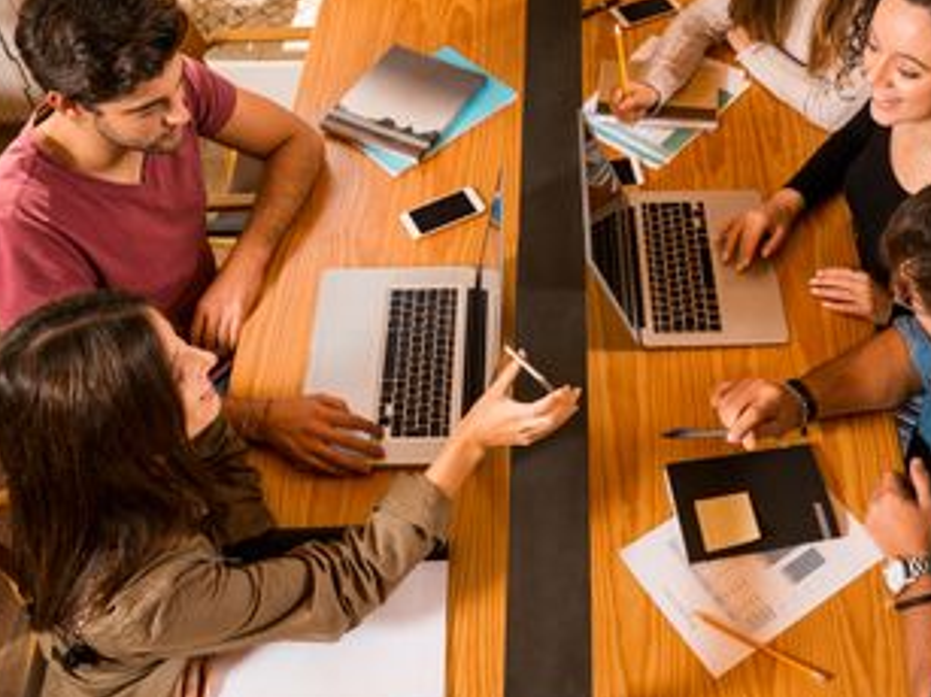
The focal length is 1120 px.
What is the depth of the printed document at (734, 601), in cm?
146.5
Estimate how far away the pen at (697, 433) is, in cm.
160.7
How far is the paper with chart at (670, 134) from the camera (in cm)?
209.0
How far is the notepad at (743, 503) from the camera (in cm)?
153.1
